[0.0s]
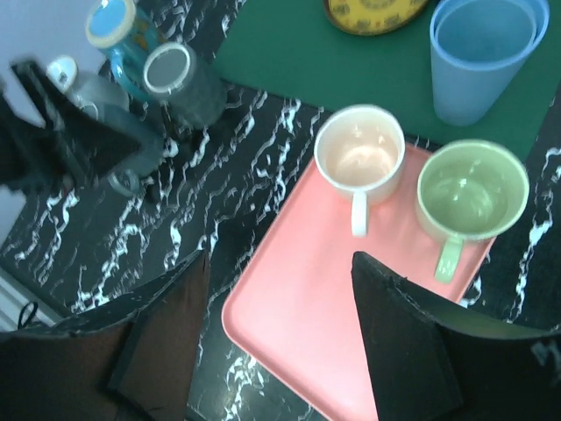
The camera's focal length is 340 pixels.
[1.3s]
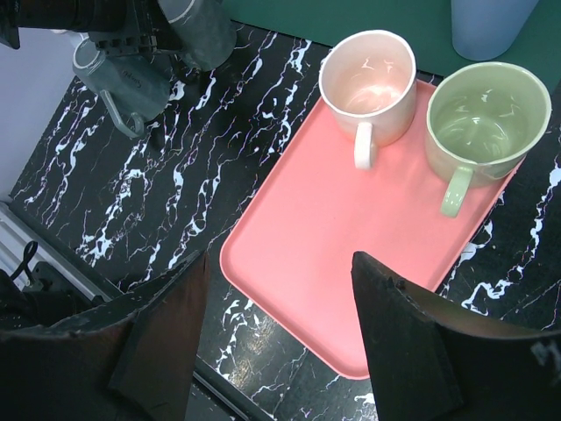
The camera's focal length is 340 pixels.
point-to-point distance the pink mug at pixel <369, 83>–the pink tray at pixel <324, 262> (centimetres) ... 20.8
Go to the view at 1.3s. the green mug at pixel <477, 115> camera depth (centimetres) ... 33.2
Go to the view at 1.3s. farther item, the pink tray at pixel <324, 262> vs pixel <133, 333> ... pink tray at pixel <324, 262>
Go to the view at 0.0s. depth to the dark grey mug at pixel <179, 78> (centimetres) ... 43.1
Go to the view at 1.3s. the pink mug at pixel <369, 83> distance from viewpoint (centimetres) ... 38.6
